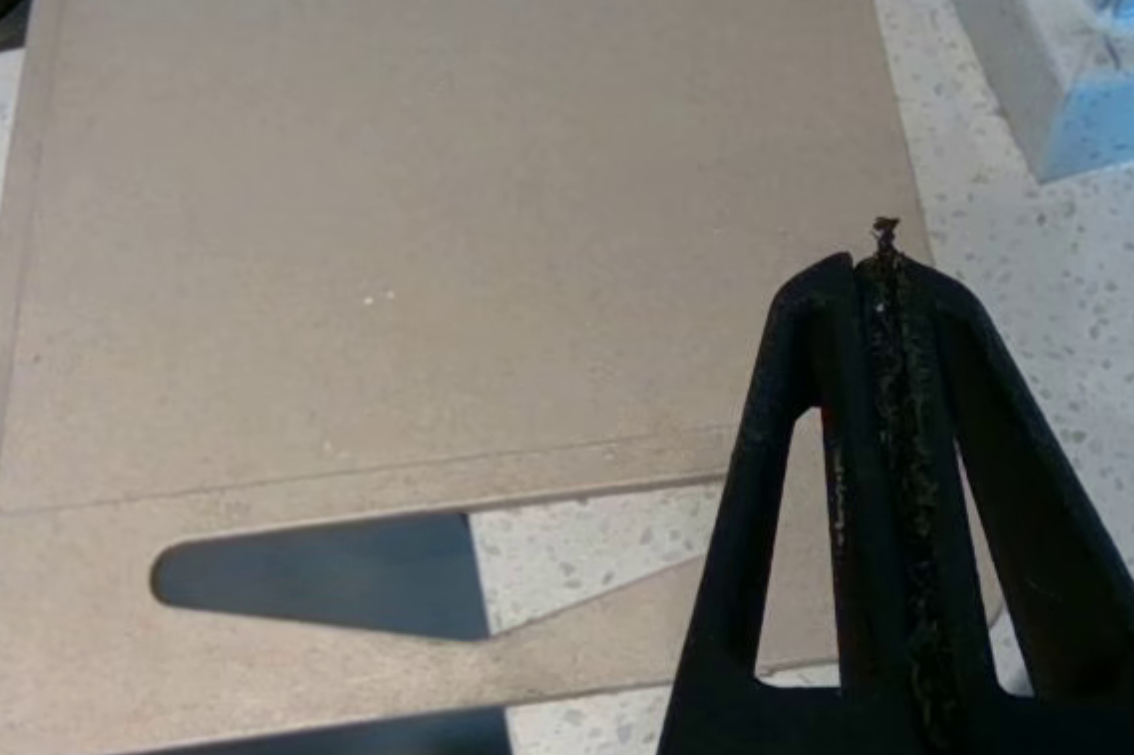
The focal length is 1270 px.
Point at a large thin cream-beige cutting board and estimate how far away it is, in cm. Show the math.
Location: (457, 126)
Edges: (1, 229), (905, 153)
Span in pixels = √((905 − 1)² + (229 − 153)²) = 907 px
Real span ≈ 24.9 cm
Depth = focal length × real span / span in pixels = 1270 × 24.9 / 907 = 34.9 cm
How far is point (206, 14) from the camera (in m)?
0.376
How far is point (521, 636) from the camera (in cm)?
29.4
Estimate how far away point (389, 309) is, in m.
0.330
